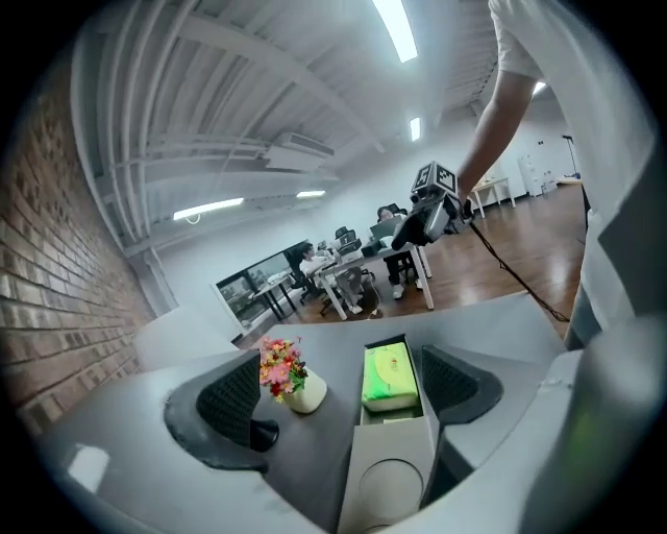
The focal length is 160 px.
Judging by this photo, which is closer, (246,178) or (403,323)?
(403,323)

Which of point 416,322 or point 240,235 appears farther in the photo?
point 240,235

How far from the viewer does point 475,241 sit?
89.73 inches

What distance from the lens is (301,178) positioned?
3.373 meters

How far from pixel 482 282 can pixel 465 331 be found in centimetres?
166.7

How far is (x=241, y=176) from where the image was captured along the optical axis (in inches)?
88.21

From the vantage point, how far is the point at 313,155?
2396 mm

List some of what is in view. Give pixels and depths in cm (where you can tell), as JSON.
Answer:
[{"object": "box", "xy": [391, 468]}, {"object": "pack", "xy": [391, 377], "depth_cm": 25.0}]

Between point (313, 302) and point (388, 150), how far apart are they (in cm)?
387.3

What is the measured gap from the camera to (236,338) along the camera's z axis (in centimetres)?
277.1

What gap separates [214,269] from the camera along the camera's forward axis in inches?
107.74

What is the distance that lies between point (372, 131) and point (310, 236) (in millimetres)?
3431

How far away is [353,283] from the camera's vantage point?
227.5cm

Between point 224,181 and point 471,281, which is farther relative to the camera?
point 224,181

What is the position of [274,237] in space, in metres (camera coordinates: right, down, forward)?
(-1.686, -0.842, 4.030)

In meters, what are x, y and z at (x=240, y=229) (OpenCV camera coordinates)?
(-2.287, -0.910, 3.318)

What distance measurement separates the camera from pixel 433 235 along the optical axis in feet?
0.786

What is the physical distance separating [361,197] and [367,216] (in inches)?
21.09
